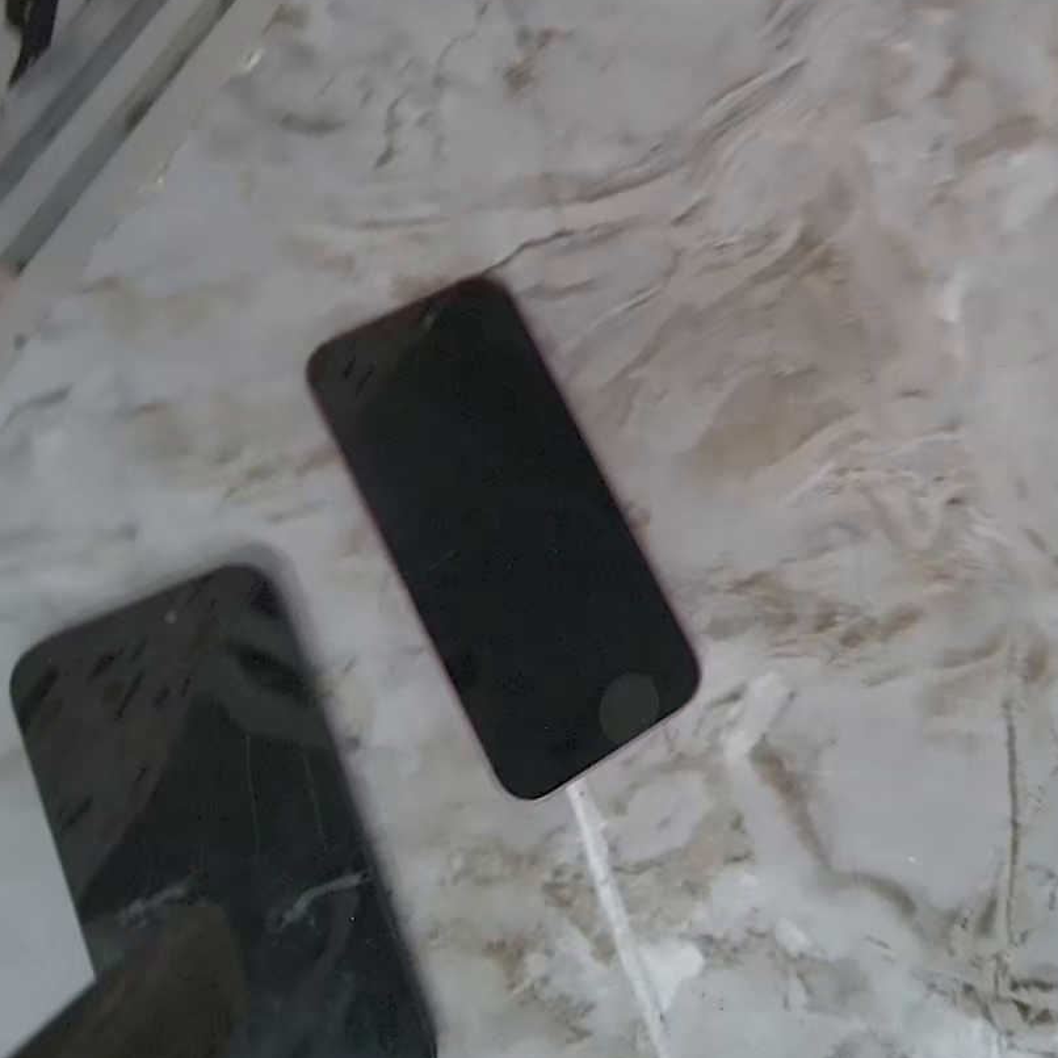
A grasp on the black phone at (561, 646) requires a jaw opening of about 67 mm.
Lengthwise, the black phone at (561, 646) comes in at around 144 mm.
